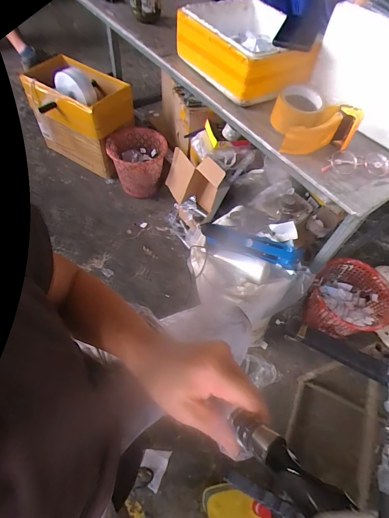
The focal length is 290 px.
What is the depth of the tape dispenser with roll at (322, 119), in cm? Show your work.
Edge pixels: (269, 118), (363, 117)
True size ≈ 18.6 cm
Size in the image = √((363 − 269)² + (118 − 117)²) = 94 px
Distance from the camera = focal length × true size / size in the image = 290 × 18.6 / 94 = 57.4 cm
